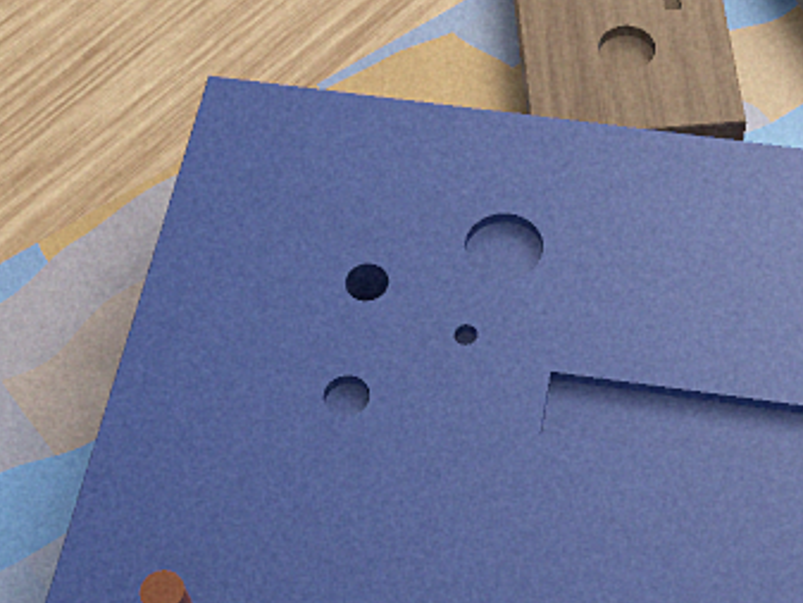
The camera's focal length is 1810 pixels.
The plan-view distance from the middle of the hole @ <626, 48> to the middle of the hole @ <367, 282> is 11.4 centimetres.
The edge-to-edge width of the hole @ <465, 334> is 0.6 centimetres.
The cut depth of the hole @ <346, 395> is 0.4 centimetres.
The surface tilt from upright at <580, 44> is 90°.
